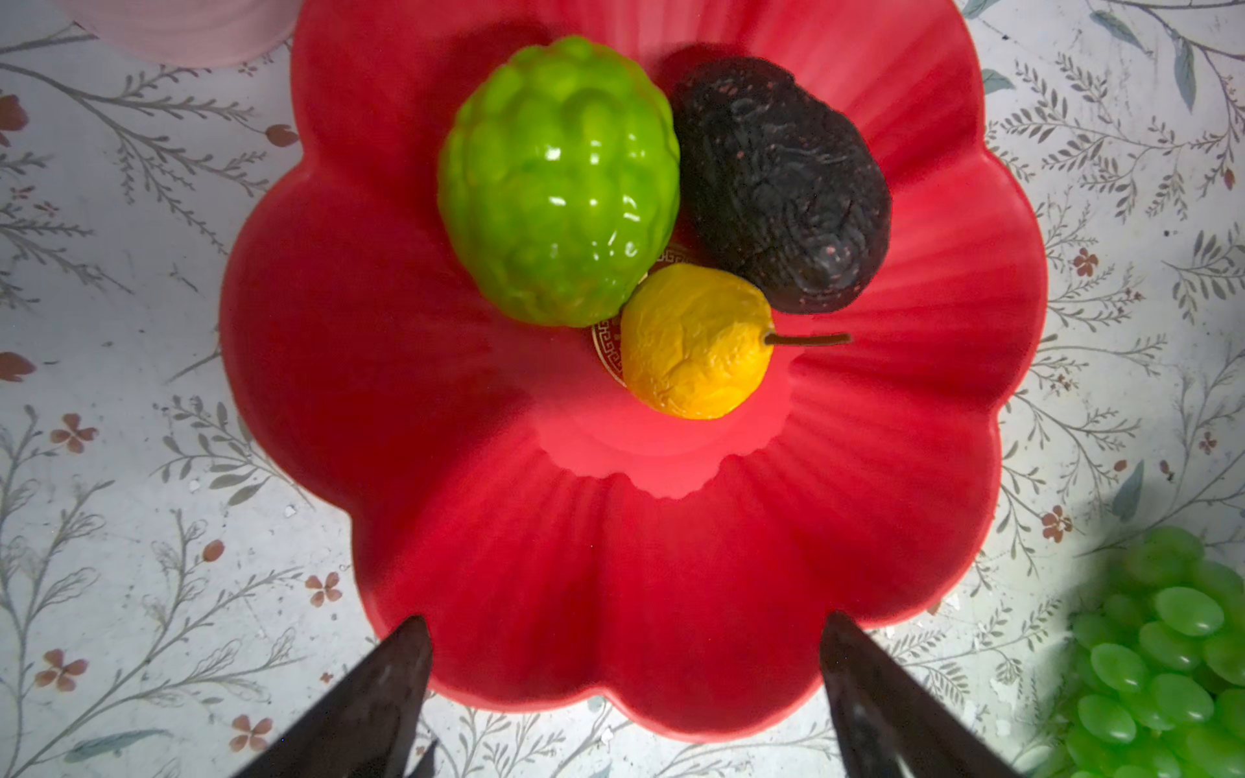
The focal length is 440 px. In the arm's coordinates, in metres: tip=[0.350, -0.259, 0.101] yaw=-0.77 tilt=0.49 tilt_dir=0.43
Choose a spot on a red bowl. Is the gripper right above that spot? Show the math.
Red bowl: pixel (620, 552)
Going straight down, the gripper lands at: (581, 531)
Error right in the image ≈ 0.014 m
Error up in the image ≈ -0.007 m
Image right, in the arm's axes = (cos(yaw), sin(yaw)) = (cos(-0.77), sin(-0.77)) = (0.718, -0.696)
Image up, in the arm's axes = (-sin(yaw), cos(yaw)) = (0.696, 0.718)
Move = error right × image right + error up × image up = 0.014 × (0.718, -0.696) + (-0.007) × (0.696, 0.718) = (0.005, -0.015) m
Target = tip + move = (0.350, -0.259) + (0.005, -0.015) = (0.355, -0.274) m
Length of the move = √(0.005² + (-0.015)²) = 0.016 m
Lined up (within 0.02 m)? 0.016 < 0.02, so yes
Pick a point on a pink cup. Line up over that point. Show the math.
Pink cup: pixel (192, 34)
Going straight down, the gripper lands at: (581, 531)
Error right in the image ≈ -0.123 m
Error up in the image ≈ 0.155 m
Image right, in the arm's axes = (cos(yaw), sin(yaw)) = (cos(-0.77), sin(-0.77)) = (0.718, -0.696)
Image up, in the arm's axes = (-sin(yaw), cos(yaw)) = (0.696, 0.718)
Move = error right × image right + error up × image up = -0.123 × (0.718, -0.696) + 0.155 × (0.696, 0.718) = (0.020, 0.197) m
Target = tip + move = (0.350, -0.259) + (0.020, 0.197) = (0.370, -0.062) m
Length of the move = √(0.020² + 0.197²) = 0.198 m
Already lined up (within 0.02 m)? 0.198 ≥ 0.02, so no
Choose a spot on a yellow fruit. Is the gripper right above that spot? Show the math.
Yellow fruit: pixel (698, 319)
Going straight down, the gripper lands at: (581, 531)
Error right in the image ≈ 0.031 m
Error up in the image ≈ 0.070 m
Image right, in the arm's axes = (cos(yaw), sin(yaw)) = (cos(-0.77), sin(-0.77)) = (0.718, -0.696)
Image up, in the arm's axes = (-sin(yaw), cos(yaw)) = (0.696, 0.718)
Move = error right × image right + error up × image up = 0.031 × (0.718, -0.696) + 0.070 × (0.696, 0.718) = (0.071, 0.029) m
Target = tip + move = (0.350, -0.259) + (0.071, 0.029) = (0.421, -0.230) m
Length of the move = √(0.071² + 0.029²) = 0.077 m
Lined up (within 0.02 m)? 0.077 ≥ 0.02, so no
